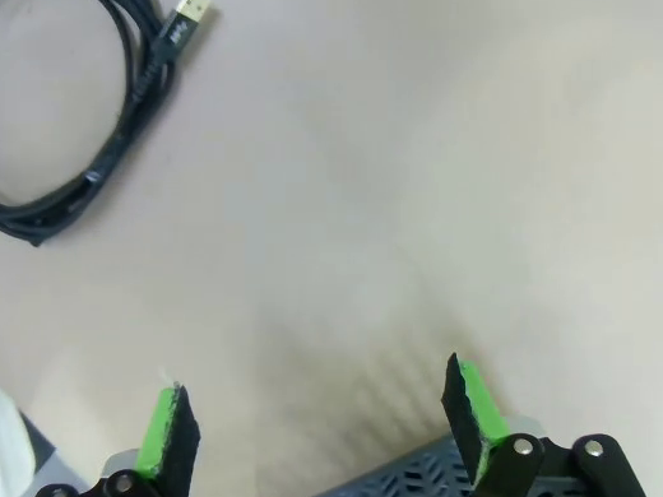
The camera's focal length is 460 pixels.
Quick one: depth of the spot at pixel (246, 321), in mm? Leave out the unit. 254
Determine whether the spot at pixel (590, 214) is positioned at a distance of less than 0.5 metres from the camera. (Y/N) Y
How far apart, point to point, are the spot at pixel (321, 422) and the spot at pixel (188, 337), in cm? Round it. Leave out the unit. 10
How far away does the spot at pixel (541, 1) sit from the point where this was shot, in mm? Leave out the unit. 199
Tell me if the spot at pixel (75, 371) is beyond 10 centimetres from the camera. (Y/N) Y
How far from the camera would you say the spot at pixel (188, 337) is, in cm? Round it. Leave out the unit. 26
